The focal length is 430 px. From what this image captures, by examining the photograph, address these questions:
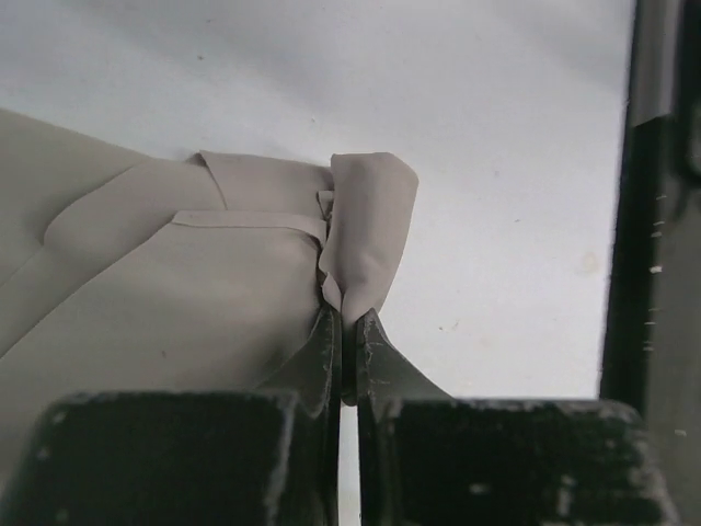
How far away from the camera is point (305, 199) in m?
0.152

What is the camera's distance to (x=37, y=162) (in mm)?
120

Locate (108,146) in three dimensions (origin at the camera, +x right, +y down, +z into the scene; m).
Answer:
(-0.075, -0.037, 0.129)

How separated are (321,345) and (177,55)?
0.111 metres

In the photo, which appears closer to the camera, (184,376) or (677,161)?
(184,376)

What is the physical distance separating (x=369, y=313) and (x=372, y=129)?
3.16 inches

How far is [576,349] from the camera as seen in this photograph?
21.1 cm

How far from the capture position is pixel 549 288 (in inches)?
8.14

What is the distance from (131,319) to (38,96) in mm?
71

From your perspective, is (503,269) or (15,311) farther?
(503,269)

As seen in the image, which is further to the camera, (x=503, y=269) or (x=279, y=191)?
(x=503, y=269)

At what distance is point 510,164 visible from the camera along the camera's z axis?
205 mm

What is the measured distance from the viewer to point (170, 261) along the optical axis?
0.430 ft

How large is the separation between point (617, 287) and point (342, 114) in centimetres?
17.6

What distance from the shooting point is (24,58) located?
0.407ft

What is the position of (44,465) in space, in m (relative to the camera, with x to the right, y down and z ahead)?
(-0.023, 0.014, 0.031)

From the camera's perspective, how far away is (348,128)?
0.552 ft

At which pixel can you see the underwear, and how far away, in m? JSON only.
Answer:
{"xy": [198, 285], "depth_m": 0.134}
